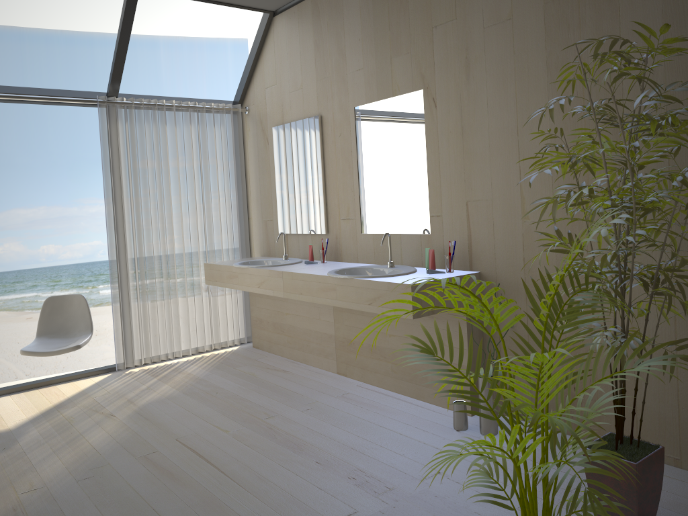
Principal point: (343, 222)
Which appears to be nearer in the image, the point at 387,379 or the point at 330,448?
the point at 330,448

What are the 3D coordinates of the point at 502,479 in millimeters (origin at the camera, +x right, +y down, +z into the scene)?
(665, 1080, 2499)

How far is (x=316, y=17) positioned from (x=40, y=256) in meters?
11.5

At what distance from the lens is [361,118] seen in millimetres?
4008

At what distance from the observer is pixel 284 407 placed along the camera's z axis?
3.55 metres

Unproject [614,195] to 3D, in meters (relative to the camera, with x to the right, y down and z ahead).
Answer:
(0.92, -0.09, 2.02)

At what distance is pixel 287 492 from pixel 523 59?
7.57 ft

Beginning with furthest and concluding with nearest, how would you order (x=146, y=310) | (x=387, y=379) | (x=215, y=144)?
(x=215, y=144) → (x=146, y=310) → (x=387, y=379)

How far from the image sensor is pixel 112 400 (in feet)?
12.7

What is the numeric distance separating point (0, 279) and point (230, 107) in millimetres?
10553

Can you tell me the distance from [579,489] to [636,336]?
983 mm

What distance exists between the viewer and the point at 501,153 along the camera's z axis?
10.2ft

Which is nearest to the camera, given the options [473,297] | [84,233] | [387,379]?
[473,297]

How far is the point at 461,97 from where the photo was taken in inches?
130

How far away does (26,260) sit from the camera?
13302 millimetres

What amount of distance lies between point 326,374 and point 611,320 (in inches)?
82.4

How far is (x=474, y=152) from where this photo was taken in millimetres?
3264

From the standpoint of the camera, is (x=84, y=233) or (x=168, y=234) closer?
(x=168, y=234)

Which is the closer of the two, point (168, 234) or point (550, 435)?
point (550, 435)

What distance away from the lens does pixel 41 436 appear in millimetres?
3305

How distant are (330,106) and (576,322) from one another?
2894mm

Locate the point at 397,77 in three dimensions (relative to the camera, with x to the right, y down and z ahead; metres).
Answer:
(0.33, -0.90, 3.70)

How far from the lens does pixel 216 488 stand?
256 centimetres
